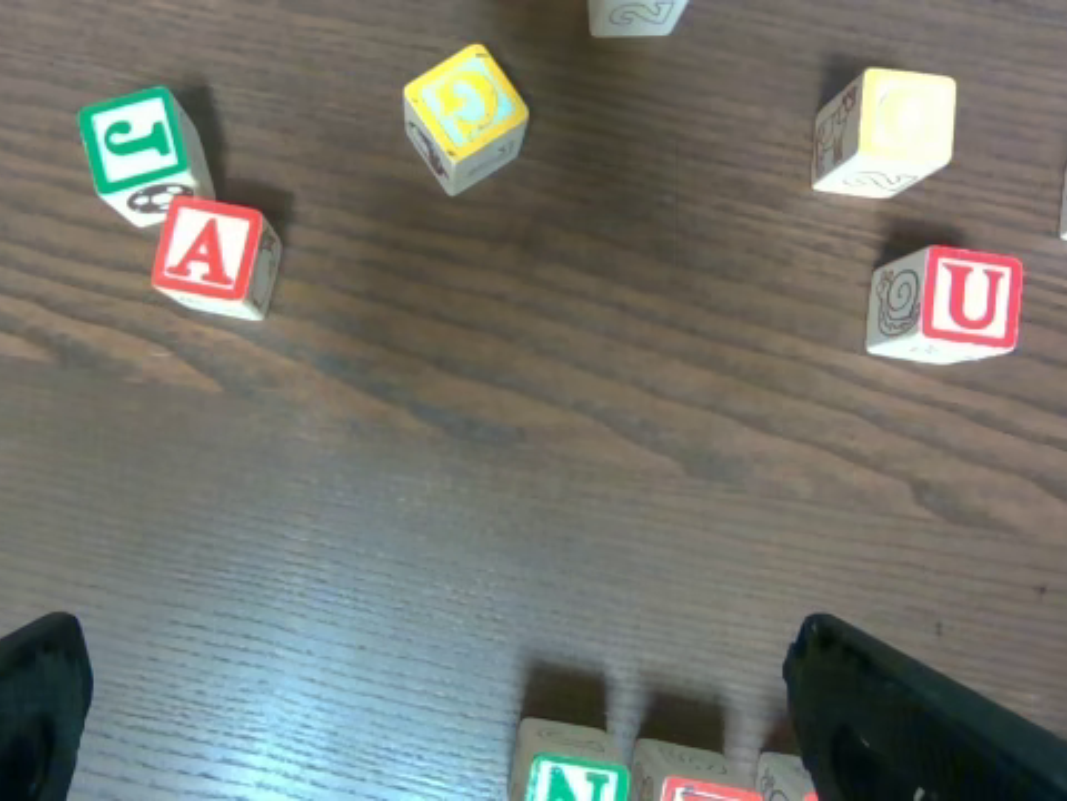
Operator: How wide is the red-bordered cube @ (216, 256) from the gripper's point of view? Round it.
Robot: 0.04 metres.
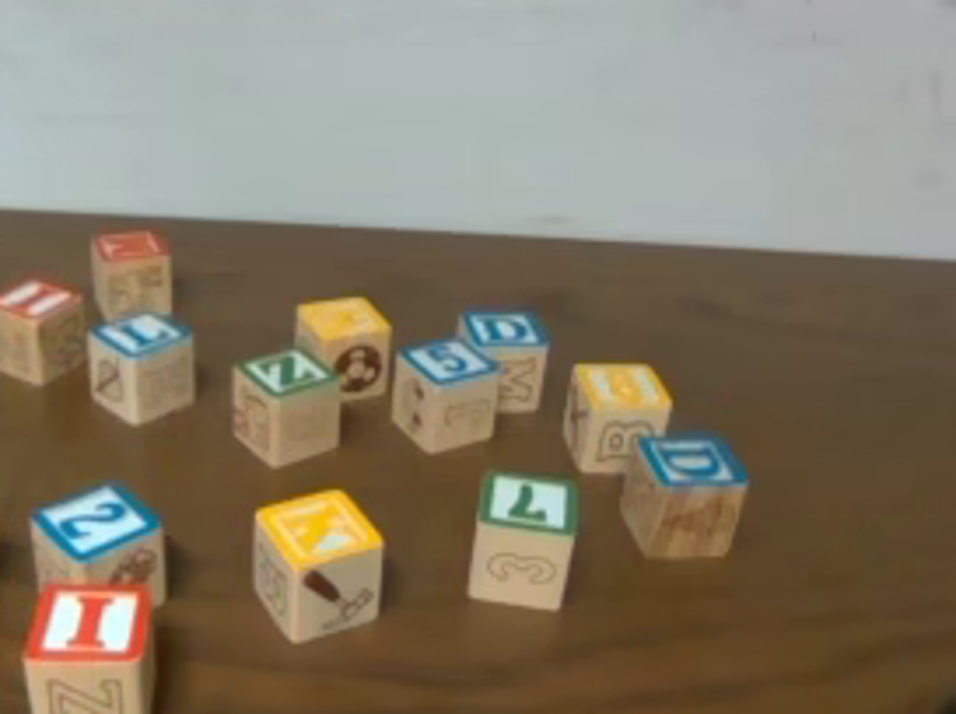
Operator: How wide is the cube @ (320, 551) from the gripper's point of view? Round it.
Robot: 0.04 metres.
